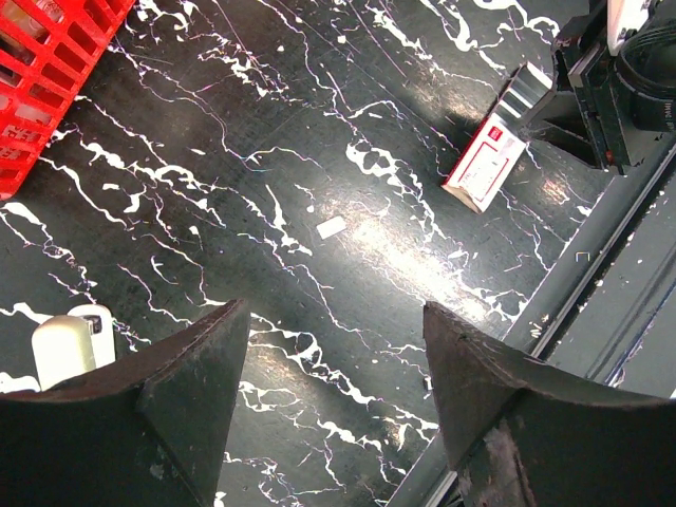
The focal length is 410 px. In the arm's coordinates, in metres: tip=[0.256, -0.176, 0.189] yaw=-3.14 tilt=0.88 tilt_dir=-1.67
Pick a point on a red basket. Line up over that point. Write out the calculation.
Red basket: at (48, 68)
Going straight down, the gripper lands at: (307, 283)
Offset right in the image ≈ -0.163 m
Offset up in the image ≈ 0.133 m
Image right, in the arm's axes = (cos(yaw), sin(yaw)) = (cos(-3.14), sin(-3.14)) = (-1.000, -0.002)
Image up, in the arm's axes = (-sin(yaw), cos(yaw)) = (0.002, -1.000)
Move = offset right × image right + offset up × image up = -0.163 × (-1.000, -0.002) + 0.133 × (0.002, -1.000) = (0.163, -0.133) m
New position = tip + move = (0.256, -0.176) + (0.163, -0.133) = (0.419, -0.309) m
Distance to move = √(0.163² + (-0.133)²) = 0.210 m
Lined up before the move (within 0.02 m)? 0.210 ≥ 0.02, so no
